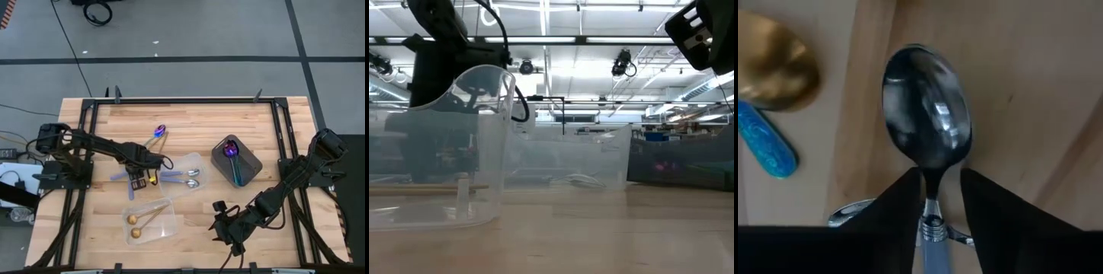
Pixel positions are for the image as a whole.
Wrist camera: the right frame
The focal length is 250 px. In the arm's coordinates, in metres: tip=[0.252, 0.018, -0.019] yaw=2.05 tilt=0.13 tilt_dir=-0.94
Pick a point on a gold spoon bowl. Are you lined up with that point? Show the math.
Gold spoon bowl: pixel (755, 64)
Spot straight below the gripper: (946, 182)
Gap right in the image ~ -0.062 m
Gap up in the image ~ 0.052 m
Image right, in the arm's axes = (cos(yaw), sin(yaw)) = (cos(2.05), sin(2.05)) = (-0.461, 0.887)
Image up, in the arm's axes = (-sin(yaw), cos(yaw)) = (-0.887, -0.461)
Move = gap right * image right + gap up * image up = -0.062 * (-0.461, 0.887) + 0.052 * (-0.887, -0.461) = (-0.018, -0.079) m
Goal = tip + move = (0.252, 0.018) + (-0.018, -0.079) = (0.234, -0.061) m
Length of the move = sqrt((-0.018)**2 + (-0.079)**2) = 0.081 m
Lined up (within 0.02 m)? 0.081 >= 0.02, so no
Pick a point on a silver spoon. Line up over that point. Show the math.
Silver spoon: pixel (926, 114)
Spot straight below the gripper: (946, 182)
Gap right in the image ~ -0.007 m
Gap up in the image ~ 0.035 m
Image right, in the arm's axes = (cos(yaw), sin(yaw)) = (cos(2.05), sin(2.05)) = (-0.461, 0.887)
Image up, in the arm's axes = (-sin(yaw), cos(yaw)) = (-0.887, -0.461)
Move = gap right * image right + gap up * image up = -0.007 * (-0.461, 0.887) + 0.035 * (-0.887, -0.461) = (-0.028, -0.022) m
Goal = tip + move = (0.252, 0.018) + (-0.028, -0.022) = (0.224, -0.004) m
Length of the move = sqrt((-0.028)**2 + (-0.022)**2) = 0.036 m
Lined up to begin with (within 0.02 m)? 0.036 >= 0.02, so no
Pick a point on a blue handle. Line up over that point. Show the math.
Blue handle: pixel (747, 121)
Spot straight below the gripper: (946, 182)
Gap right in the image ~ -0.076 m
Gap up in the image ~ 0.030 m
Image right, in the arm's axes = (cos(yaw), sin(yaw)) = (cos(2.05), sin(2.05)) = (-0.461, 0.887)
Image up, in the arm's axes = (-sin(yaw), cos(yaw)) = (-0.887, -0.461)
Move = gap right * image right + gap up * image up = -0.076 * (-0.461, 0.887) + 0.030 * (-0.887, -0.461) = (0.008, -0.081) m
Goal = tip + move = (0.252, 0.018) + (0.008, -0.081) = (0.260, -0.063) m
Length of the move = sqrt(0.008**2 + (-0.081)**2) = 0.081 m
Lined up to begin with (within 0.02 m)? 0.081 >= 0.02, so no
